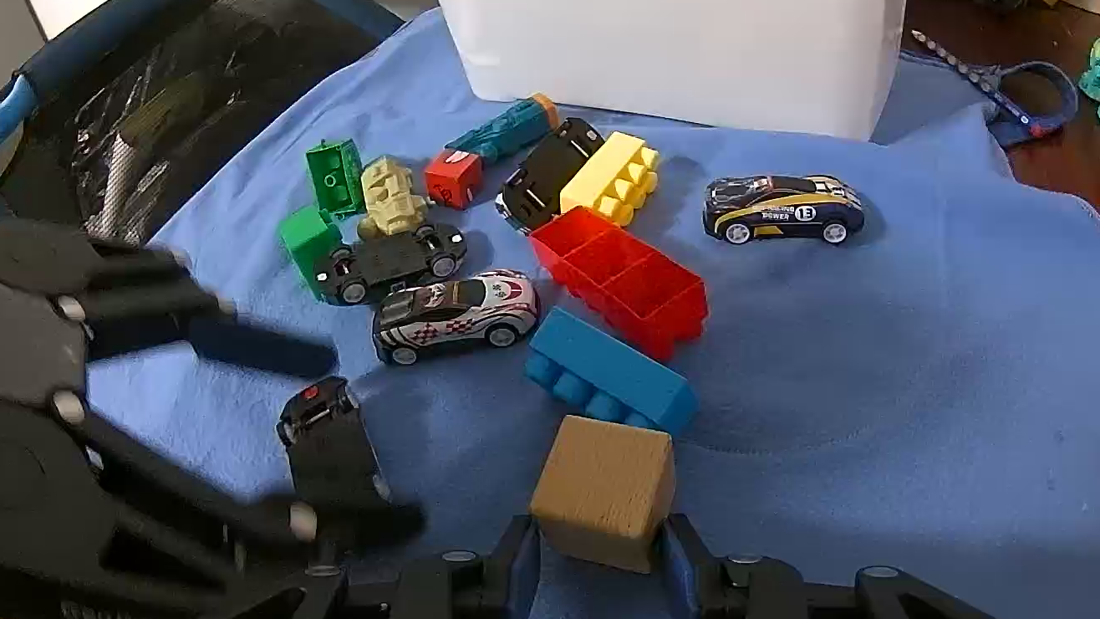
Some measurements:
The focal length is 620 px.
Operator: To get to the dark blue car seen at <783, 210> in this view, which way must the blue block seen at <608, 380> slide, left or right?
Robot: right
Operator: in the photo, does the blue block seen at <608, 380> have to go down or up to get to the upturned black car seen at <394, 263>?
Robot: up
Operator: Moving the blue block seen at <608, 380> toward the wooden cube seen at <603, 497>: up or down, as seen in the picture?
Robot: down
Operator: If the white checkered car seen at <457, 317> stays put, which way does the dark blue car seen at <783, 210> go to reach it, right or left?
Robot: left
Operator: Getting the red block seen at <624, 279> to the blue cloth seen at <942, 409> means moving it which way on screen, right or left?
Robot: right
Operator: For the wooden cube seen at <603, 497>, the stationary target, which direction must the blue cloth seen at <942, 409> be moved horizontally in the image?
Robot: left
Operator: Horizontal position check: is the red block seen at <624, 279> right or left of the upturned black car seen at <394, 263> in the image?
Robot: right
